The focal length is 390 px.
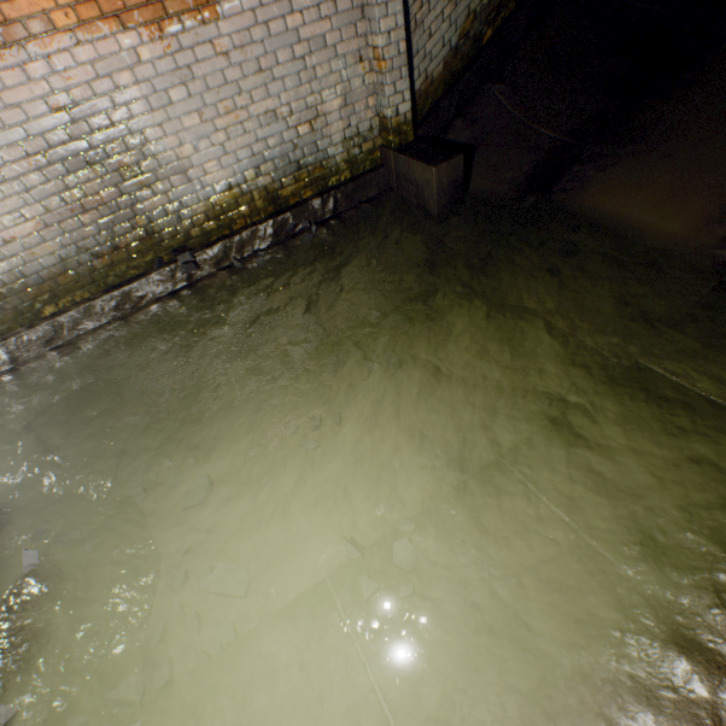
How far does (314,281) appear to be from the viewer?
3900 millimetres

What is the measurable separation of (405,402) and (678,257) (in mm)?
2300

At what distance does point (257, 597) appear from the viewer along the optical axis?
2.25 meters

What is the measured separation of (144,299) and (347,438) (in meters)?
2.47

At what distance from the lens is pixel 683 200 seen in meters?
3.02

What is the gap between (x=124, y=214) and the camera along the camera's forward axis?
11.0 feet

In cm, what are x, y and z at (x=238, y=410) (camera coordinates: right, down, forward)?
(-106, 41, 326)

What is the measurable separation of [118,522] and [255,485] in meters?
0.92

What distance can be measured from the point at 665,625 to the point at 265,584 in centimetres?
199

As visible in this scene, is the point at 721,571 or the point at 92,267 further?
the point at 92,267

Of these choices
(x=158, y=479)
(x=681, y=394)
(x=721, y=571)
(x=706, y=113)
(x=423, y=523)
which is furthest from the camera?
(x=706, y=113)

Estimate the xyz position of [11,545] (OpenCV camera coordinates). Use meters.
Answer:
(-2.17, 1.13, 2.37)

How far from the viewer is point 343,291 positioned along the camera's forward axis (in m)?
3.81

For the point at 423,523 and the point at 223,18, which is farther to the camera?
the point at 223,18

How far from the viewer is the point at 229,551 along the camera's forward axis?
247 cm

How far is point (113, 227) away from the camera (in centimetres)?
337

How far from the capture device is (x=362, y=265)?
13.0ft

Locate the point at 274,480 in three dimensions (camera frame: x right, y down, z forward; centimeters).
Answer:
(-64, 85, 275)

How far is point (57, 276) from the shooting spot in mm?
3372

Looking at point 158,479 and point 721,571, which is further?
point 158,479

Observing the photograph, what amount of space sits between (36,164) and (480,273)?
12.1 ft

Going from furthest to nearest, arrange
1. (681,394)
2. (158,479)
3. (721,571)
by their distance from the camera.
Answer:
(158,479) → (681,394) → (721,571)

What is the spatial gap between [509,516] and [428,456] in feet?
2.16
